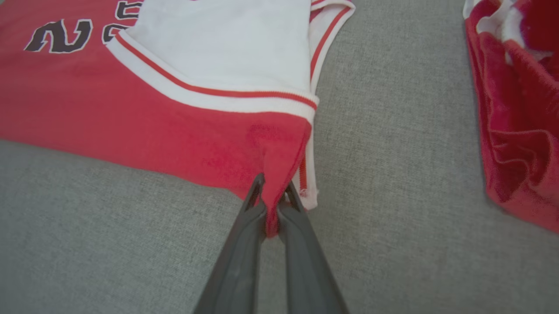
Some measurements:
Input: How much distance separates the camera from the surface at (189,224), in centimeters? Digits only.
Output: 11.5
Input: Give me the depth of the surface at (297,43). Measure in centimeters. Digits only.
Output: 13.8
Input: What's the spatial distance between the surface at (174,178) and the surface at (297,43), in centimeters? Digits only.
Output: 11.3
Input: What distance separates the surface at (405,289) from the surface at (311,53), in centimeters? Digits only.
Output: 13.8
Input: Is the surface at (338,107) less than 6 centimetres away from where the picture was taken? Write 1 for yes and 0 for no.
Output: 0
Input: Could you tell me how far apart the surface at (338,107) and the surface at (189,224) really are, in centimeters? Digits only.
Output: 10.5
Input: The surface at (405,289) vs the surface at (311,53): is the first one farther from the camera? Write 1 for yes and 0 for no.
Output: 0
